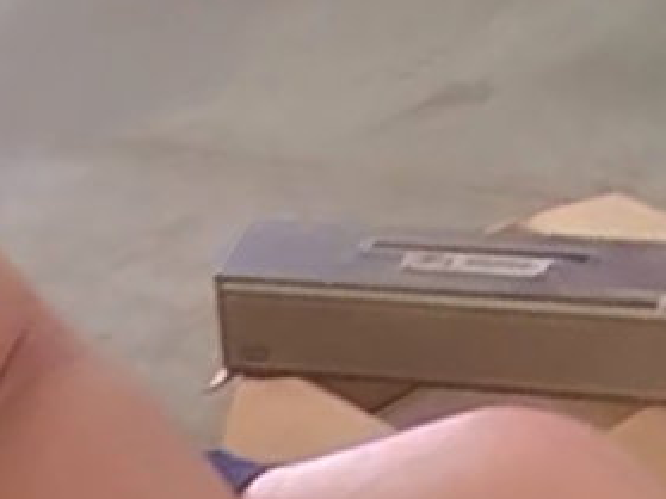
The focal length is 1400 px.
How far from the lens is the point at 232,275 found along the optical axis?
106.0cm

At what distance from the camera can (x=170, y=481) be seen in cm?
34.1

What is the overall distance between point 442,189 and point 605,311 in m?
0.719

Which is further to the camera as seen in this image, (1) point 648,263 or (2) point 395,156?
(2) point 395,156

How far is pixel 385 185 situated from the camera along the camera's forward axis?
1.774m

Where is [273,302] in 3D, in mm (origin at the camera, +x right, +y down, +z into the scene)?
(-45, 39, 1056)

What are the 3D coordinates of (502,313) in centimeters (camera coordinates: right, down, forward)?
(12.4, 4.7, 102.8)

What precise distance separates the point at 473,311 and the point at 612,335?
104 mm

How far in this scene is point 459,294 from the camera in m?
1.039

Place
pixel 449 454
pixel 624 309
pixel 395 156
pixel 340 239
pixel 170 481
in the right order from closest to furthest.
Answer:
pixel 170 481, pixel 449 454, pixel 624 309, pixel 340 239, pixel 395 156

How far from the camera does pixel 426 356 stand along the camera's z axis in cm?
103.7

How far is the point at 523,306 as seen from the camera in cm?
102.0

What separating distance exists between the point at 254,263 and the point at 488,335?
0.618 feet

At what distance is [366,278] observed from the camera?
1089 mm

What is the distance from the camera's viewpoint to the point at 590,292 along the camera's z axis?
1.007 metres

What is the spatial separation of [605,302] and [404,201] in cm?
76.1

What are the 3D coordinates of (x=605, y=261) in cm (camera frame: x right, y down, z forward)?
(20.0, 0.9, 102.8)

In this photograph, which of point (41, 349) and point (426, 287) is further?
point (426, 287)

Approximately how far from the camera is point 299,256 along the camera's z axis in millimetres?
1100

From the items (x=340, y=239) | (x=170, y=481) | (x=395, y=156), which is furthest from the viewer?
(x=395, y=156)

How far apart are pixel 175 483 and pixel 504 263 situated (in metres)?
0.715

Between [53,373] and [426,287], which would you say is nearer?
[53,373]

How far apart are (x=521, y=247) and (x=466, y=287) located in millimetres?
51
